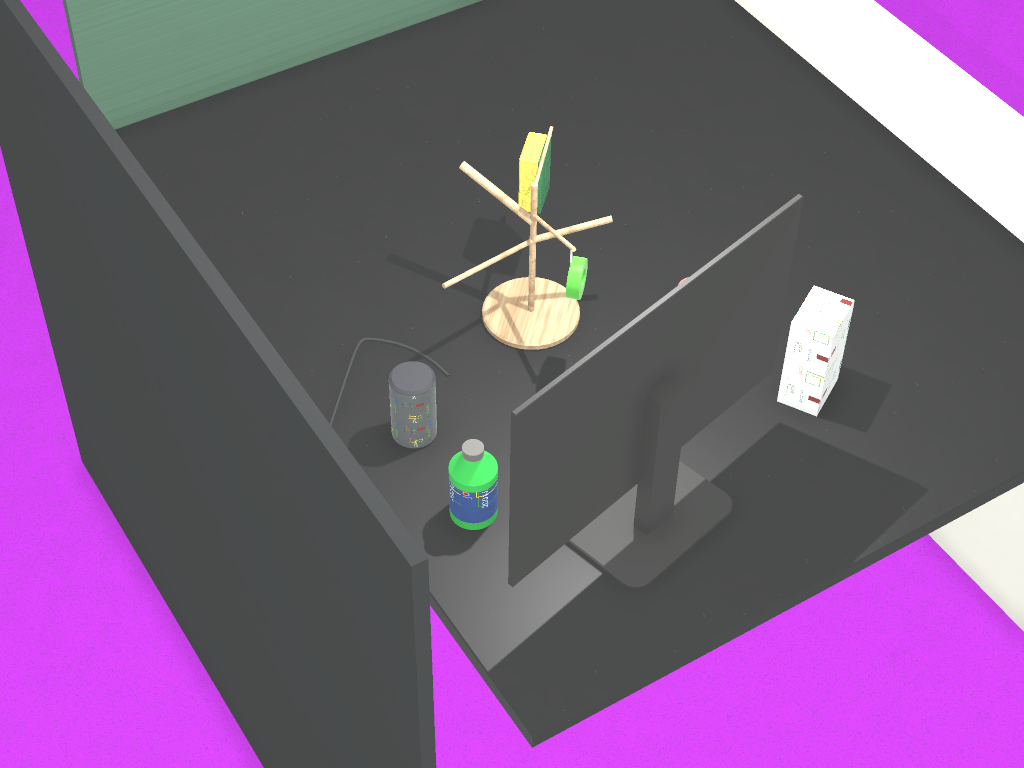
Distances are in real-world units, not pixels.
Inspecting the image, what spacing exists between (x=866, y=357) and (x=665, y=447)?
515mm

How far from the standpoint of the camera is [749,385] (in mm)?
2498

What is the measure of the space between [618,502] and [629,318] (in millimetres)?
377

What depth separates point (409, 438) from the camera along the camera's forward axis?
99.86 inches

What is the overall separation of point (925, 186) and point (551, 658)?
45.20 inches

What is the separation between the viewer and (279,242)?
2.852m

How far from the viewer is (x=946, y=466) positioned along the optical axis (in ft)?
8.352

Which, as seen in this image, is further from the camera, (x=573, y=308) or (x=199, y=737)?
(x=199, y=737)

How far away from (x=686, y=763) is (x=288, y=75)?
1.411 meters

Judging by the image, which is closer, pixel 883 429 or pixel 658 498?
pixel 658 498

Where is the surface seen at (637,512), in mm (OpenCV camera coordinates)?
(173, 177, 2426)

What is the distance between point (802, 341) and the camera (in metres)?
2.519

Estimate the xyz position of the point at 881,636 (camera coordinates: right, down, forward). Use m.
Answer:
(0.690, 0.472, 3.293)

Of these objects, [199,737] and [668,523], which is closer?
[668,523]

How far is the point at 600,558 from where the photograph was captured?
2.413 meters

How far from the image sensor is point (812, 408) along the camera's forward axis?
260.1 cm

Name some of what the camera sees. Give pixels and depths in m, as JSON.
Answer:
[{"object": "monitor", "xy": [648, 418], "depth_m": 2.281}]

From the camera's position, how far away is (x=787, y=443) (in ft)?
8.439
